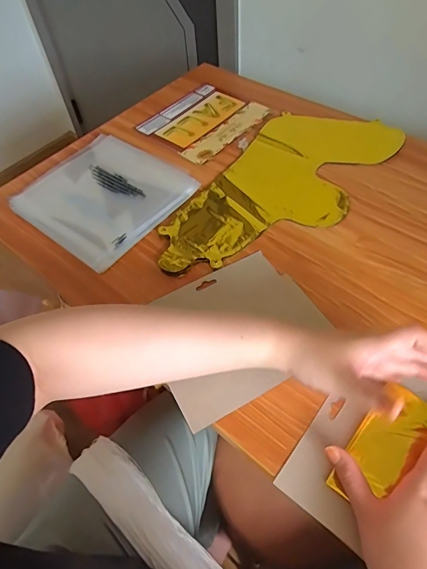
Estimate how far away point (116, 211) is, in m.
0.579
